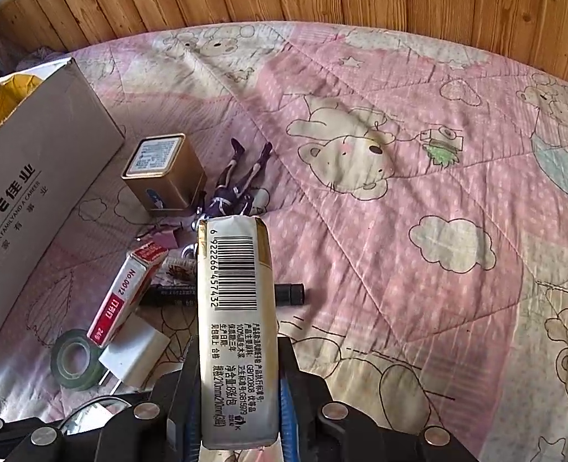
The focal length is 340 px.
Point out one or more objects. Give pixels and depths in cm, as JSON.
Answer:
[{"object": "gold tin", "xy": [162, 176], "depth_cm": 23.4}, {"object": "white tissue pack", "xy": [237, 326], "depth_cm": 9.7}, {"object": "open white cardboard box", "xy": [7, 215], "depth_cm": 22.4}, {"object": "purple figurine", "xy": [223, 200], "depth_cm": 25.2}, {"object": "red-and-white staple box", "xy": [123, 298], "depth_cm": 18.1}]

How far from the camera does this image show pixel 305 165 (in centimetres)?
27.8

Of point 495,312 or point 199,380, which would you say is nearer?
point 199,380

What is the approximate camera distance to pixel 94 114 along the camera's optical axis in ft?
0.94

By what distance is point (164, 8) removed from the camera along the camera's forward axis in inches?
18.66

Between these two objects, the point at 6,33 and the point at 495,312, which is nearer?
the point at 495,312

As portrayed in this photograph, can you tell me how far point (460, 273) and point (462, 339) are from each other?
4.5cm

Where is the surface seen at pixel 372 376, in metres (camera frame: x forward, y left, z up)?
(0.181, -0.053, -0.083)

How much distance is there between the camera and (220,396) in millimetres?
86

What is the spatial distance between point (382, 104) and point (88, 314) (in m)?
0.32

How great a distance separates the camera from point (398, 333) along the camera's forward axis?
0.634 feet

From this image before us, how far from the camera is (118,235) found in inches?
10.56

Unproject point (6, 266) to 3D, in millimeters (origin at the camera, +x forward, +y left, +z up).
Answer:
(234, 250, -27)

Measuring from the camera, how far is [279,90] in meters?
0.34

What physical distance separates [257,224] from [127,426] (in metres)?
0.07

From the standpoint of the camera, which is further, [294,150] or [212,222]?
[294,150]

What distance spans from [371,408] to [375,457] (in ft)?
0.41

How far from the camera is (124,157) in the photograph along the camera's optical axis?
0.33 meters
